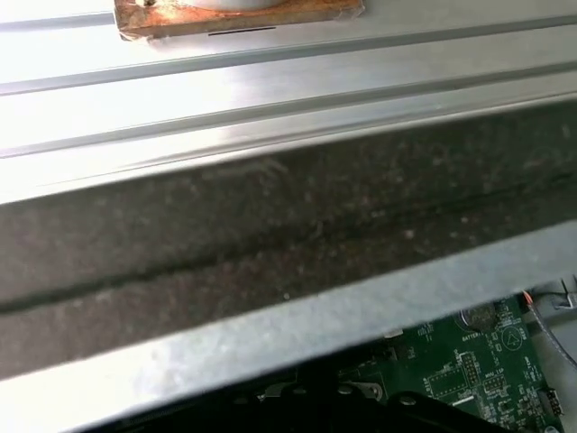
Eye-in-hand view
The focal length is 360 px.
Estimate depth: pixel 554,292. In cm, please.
about 22.1 centimetres

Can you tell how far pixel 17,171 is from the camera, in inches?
about 7.7 inches

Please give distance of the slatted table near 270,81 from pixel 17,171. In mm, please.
about 155 millimetres

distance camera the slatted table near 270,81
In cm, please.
about 22.8 centimetres

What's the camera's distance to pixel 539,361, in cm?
about 20.5 centimetres

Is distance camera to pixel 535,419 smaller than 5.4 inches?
no

